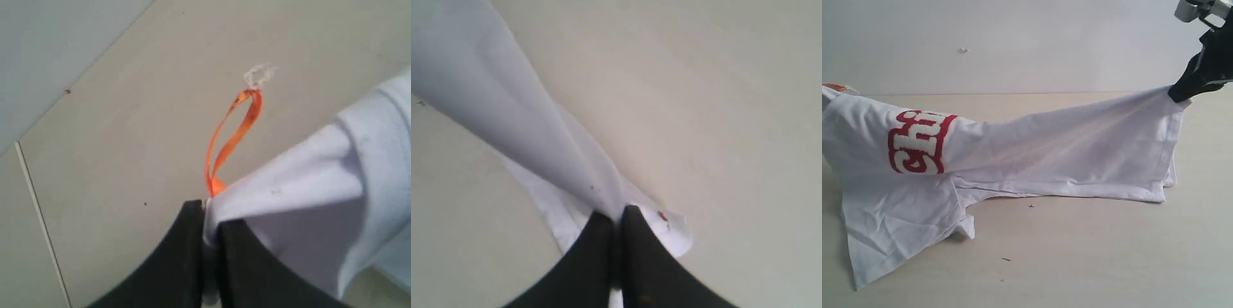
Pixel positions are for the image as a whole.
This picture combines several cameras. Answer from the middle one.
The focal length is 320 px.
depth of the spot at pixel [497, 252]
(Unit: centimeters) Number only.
29.2
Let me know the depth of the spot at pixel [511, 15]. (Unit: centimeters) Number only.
33.8
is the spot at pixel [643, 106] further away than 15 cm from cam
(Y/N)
Y.
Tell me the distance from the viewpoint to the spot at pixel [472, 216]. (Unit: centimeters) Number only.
29.8
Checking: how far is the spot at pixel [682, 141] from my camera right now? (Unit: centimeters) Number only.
30.9
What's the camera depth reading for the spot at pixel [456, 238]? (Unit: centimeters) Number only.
29.5
